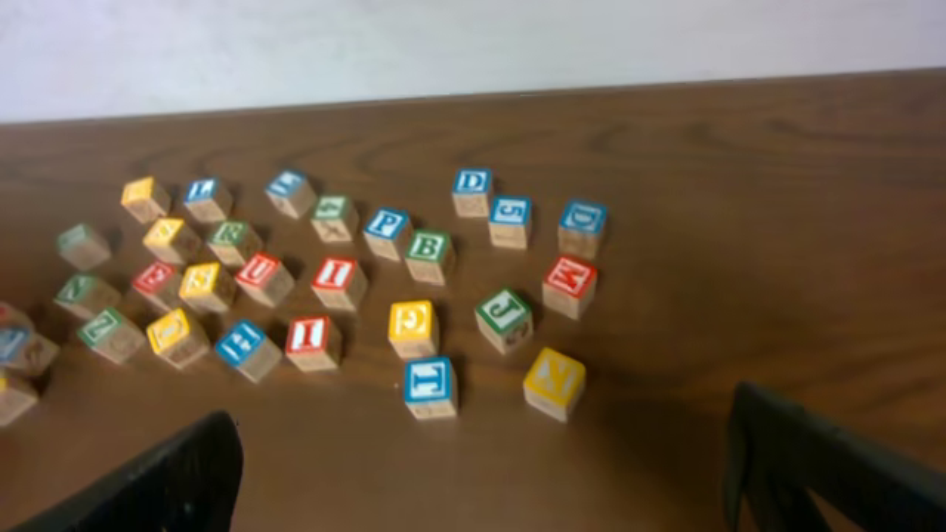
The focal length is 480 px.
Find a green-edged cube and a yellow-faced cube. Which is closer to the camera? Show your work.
Green-edged cube: pixel (504, 312), depth ≈ 33.5 cm
Yellow-faced cube: pixel (553, 384), depth ≈ 30.0 cm
Comparison: 30.0 < 33.5
Answer: yellow-faced cube
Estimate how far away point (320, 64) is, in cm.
54.1
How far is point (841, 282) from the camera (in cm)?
34.1
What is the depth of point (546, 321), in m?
0.360
